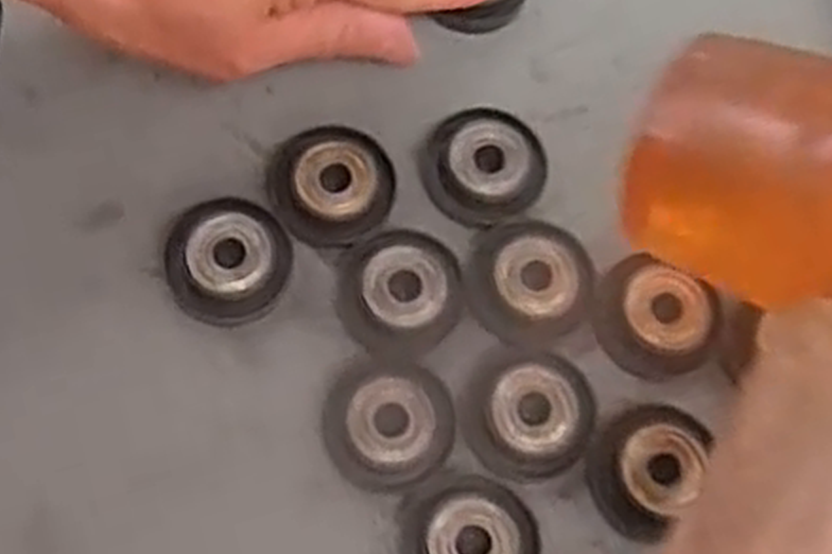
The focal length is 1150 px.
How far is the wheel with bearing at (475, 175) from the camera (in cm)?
30.8
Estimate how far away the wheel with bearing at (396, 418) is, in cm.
27.9
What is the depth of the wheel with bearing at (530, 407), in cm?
28.0
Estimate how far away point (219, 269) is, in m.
0.289
